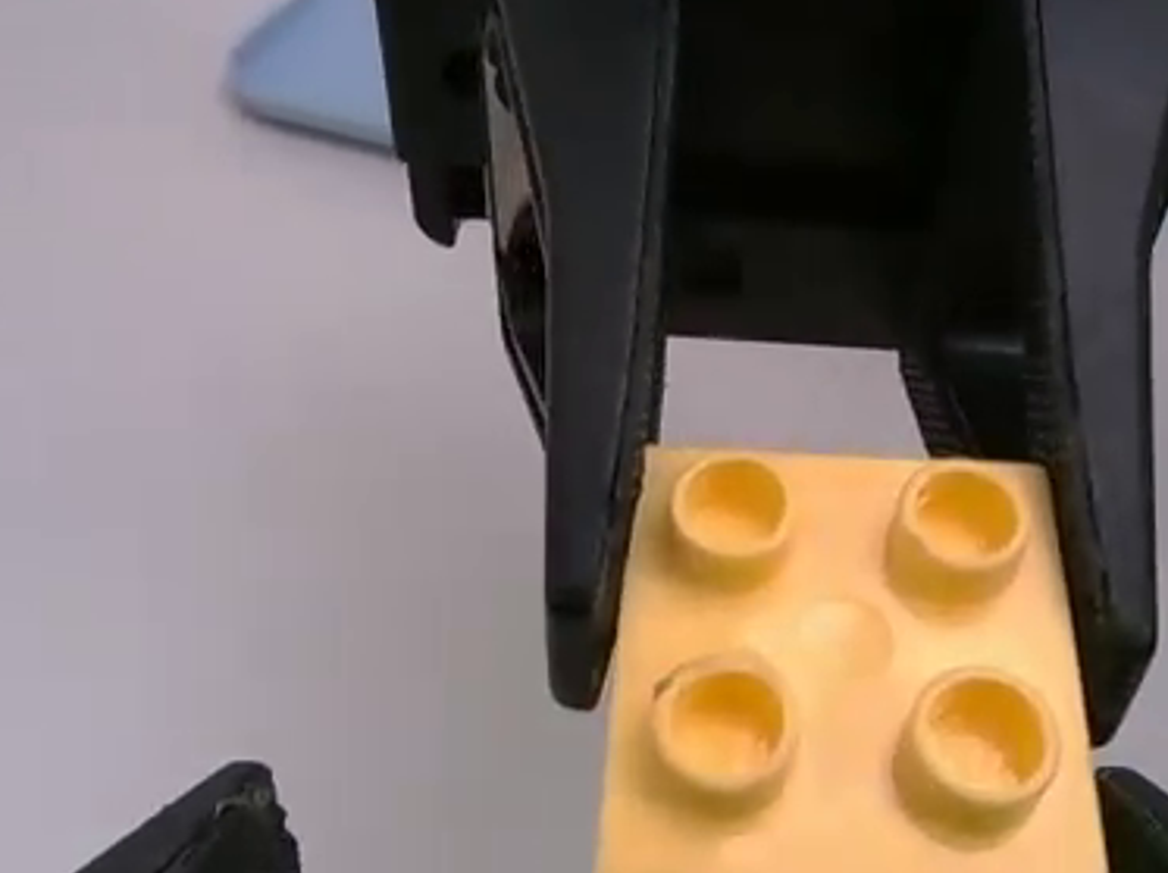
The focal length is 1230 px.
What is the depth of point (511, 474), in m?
0.373
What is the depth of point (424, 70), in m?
0.153
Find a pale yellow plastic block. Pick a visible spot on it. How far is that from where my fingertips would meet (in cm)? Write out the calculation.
Where the fingertips would meet: at (675, 834), depth ≈ 9.5 cm
Pale yellow plastic block: at (847, 852), depth ≈ 7.3 cm
Ahead = object depth − fingertip depth = 7.3 − 9.5 = -2.2 cm
Right of the fingertips ≈ 1.0 cm
Down from the fingertips ≈ -0.7 cm
Total distance = √(ahead² + right² + down²) = √((-2.2)² + 1.0² + (-0.7)²) = 2.5 cm
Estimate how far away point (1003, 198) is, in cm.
11.2
